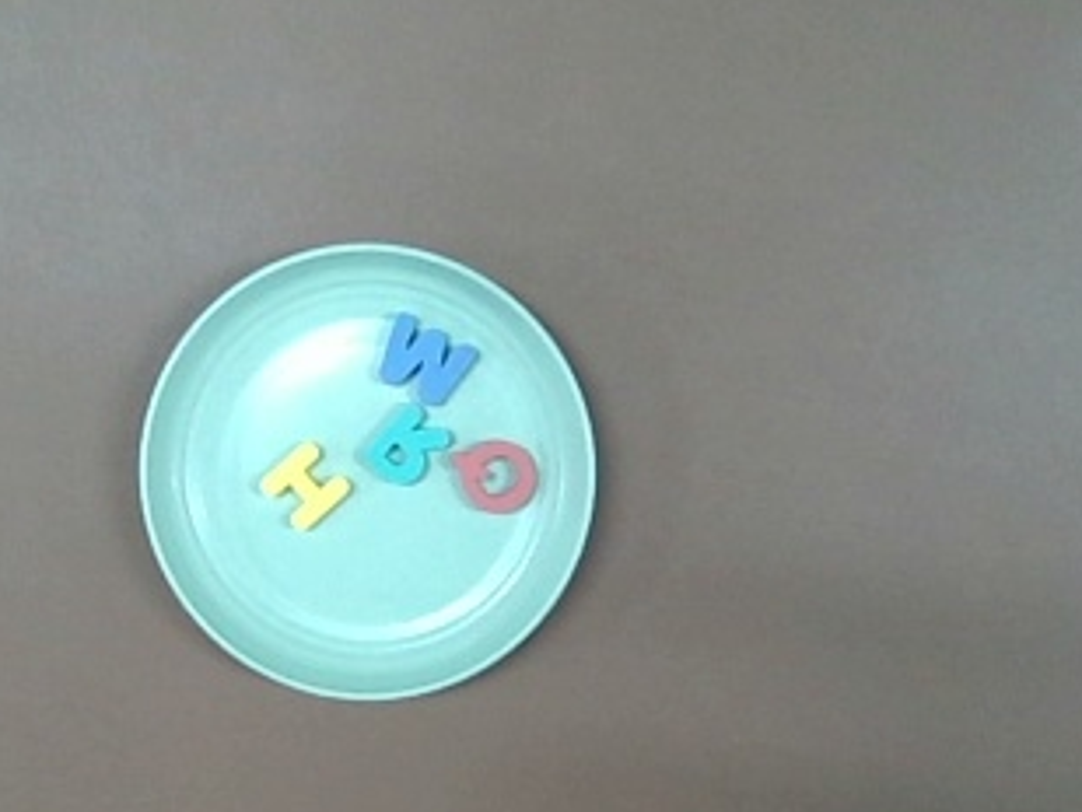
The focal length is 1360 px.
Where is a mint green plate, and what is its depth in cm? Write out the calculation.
Pixel: (386, 565)
Endpoints: (141, 472), (593, 472)
Size in pixels = 593 - 141 = 452 px
Real size ≈ 19.9 cm
Distance from the camera = focal length · real size / size in pixels = 1360 · 19.9 / 452 = 59.9 cm
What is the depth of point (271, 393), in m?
0.611
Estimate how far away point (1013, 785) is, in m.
0.630
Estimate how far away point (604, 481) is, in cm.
61.4
